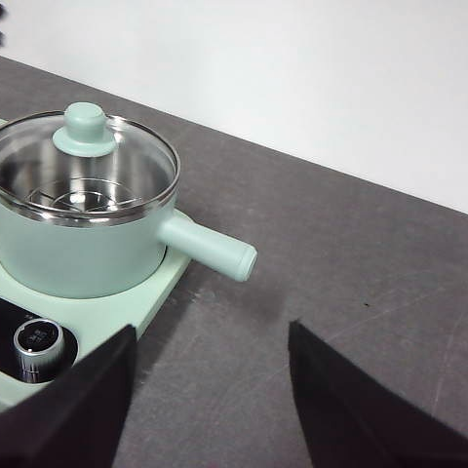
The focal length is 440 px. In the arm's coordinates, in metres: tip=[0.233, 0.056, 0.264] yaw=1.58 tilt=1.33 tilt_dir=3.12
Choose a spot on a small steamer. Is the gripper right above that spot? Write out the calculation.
Small steamer: pixel (77, 253)
Where the gripper would land: below the picture
Offset right in the picture ≈ -0.085 m
Offset up in the picture ≈ 0.181 m
Picture right, in the arm's axes = (cos(yaw), sin(yaw)) = (cos(1.58), sin(1.58)) = (-0.009, 1.000)
Picture up, in the arm's axes = (-sin(yaw), cos(yaw)) = (-1.000, -0.009)
Move = offset right × picture right + offset up × picture up = -0.085 × (-0.009, 1.000) + 0.181 × (-1.000, -0.009) = (-0.180, -0.087) m
New position = tip + move = (0.233, 0.056) + (-0.180, -0.087) = (0.053, -0.031) m
Distance to move = √((-0.180)² + (-0.087)²) = 0.200 m
Lined up (within 0.02 m)? 0.200 ≥ 0.02, so no
